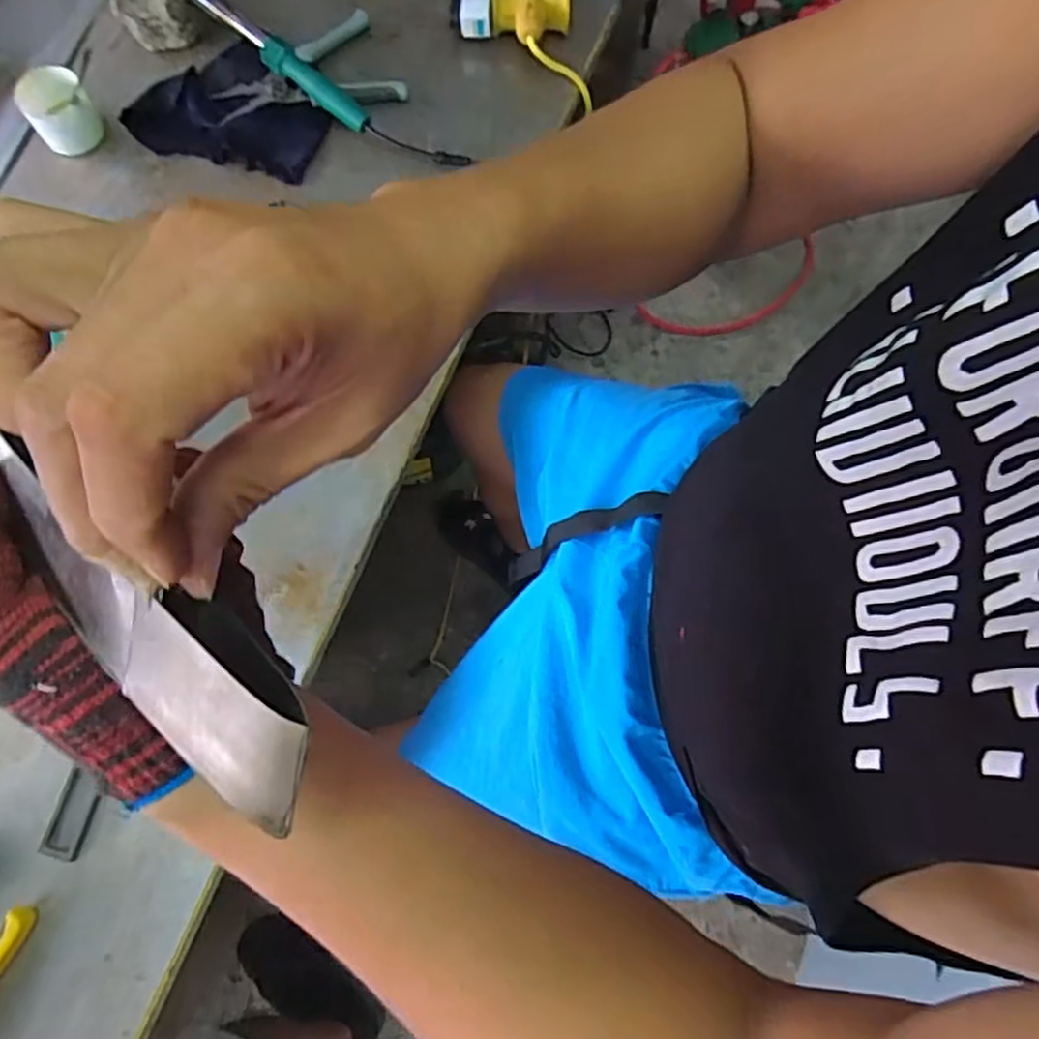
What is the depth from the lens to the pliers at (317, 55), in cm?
74.0
